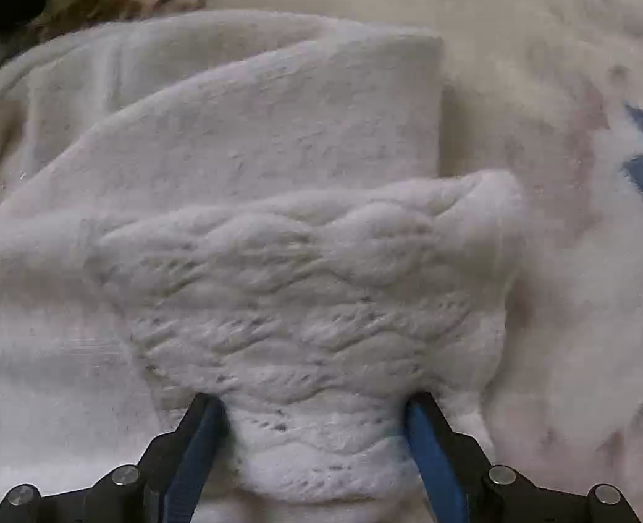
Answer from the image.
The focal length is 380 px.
**Please compute the straight-line distance between the floral fleece blanket at pixel (595, 67) and the small white garment at pixel (256, 141). (Unit: centimetres)**
13.9 centimeters

**Camera-to-small white garment at pixel (256, 141) range (centimetres)?**
10.7 centimeters

**I'd like the distance from the camera to the floral fleece blanket at pixel (595, 67). (Unit: centimetres)**
11.0 centimeters

**Camera-to-point (10, 237) range (centimetres)?**
10.2 centimeters

**I want to know how far point (436, 265) is from the camera. (Unit: centimetres)**
9.4 centimeters

**How far away from the viewer does point (469, 386) sit (centimetres)?**
10.3 centimeters

**Distance from camera to point (104, 193): does it exceed 5 centimeters? (yes/no)**
yes

